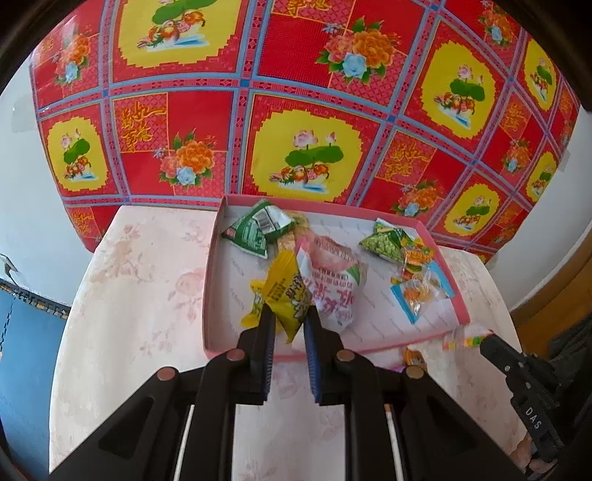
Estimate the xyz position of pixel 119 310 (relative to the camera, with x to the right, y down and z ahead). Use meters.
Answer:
(-0.159, 0.061, 0.152)

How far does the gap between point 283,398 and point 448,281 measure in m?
0.220

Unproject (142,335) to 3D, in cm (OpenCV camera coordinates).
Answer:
(-12.9, 7.9, 14.7)

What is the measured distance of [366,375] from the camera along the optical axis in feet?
0.211

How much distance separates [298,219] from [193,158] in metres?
0.135

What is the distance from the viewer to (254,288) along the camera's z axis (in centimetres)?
19.3

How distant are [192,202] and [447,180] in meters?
0.343

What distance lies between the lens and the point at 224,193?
10.13 inches

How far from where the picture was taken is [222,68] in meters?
0.151

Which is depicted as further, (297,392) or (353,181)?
(353,181)

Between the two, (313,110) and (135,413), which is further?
(313,110)

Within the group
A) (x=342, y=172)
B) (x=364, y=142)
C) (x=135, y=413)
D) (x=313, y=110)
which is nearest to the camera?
(x=135, y=413)

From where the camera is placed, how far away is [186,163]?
0.218 m

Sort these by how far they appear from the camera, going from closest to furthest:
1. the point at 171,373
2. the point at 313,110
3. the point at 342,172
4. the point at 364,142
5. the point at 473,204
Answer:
the point at 171,373, the point at 313,110, the point at 364,142, the point at 342,172, the point at 473,204

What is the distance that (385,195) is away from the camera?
27.8 cm

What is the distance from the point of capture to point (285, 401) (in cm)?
14.4

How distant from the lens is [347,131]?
0.211 m

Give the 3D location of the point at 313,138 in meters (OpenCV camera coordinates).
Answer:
(0.018, -0.104, 0.217)

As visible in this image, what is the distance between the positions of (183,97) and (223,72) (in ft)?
0.146

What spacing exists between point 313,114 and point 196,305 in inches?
8.23

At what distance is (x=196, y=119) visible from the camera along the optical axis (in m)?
0.184

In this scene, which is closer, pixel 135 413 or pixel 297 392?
pixel 135 413

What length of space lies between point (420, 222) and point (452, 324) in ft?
0.512
